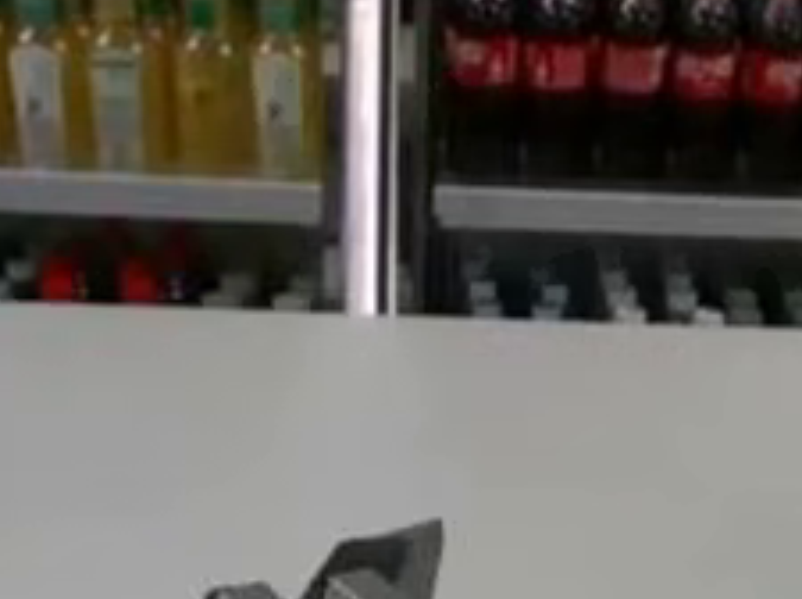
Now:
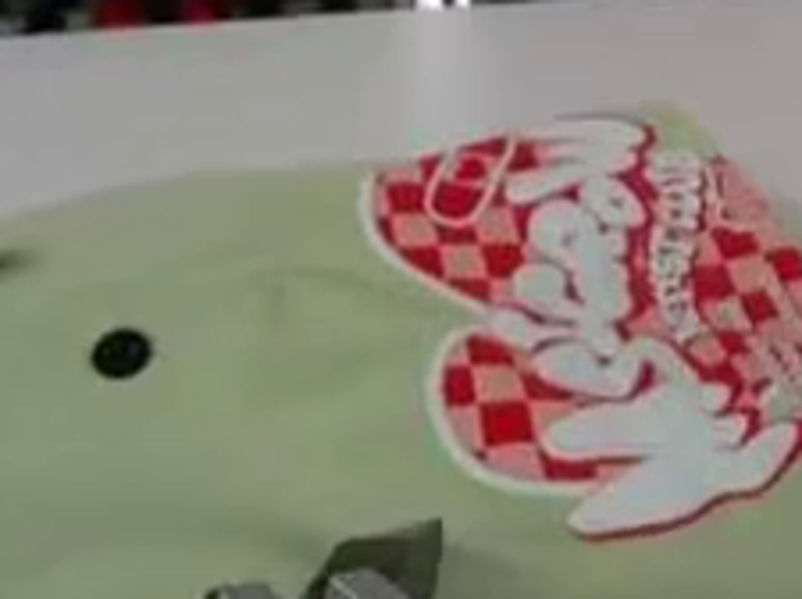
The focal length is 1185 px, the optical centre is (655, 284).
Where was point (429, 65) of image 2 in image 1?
[329, 368]
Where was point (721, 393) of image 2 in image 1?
out of view
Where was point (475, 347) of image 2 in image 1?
out of view
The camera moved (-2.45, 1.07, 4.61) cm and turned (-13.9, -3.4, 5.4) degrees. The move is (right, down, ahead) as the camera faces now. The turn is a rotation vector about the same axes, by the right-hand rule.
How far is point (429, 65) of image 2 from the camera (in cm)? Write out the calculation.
Match in image 1: (329, 368)
Lens distortion: small
With the camera's turn undone = (329, 368) rotated by (13.9, 3.4, -5.4) degrees = (397, 107)
Parallax in y = 107 - 65 = 42 px
Pixels from centre = 107 - 284 = -177 px
Depth = (focal length · move down - pixels from centre · move ahead) / parallax = (1185 · 1.07 - (-177) · 4.61) / 42 = (1267.95 - (-815.97)) / 42 = 2083.92 / 42 = 49.6 cm
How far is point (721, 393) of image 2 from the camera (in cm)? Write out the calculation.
Match in image 1: out of view, so can't triangulate
Estimated depth ≈ 28.0 cm
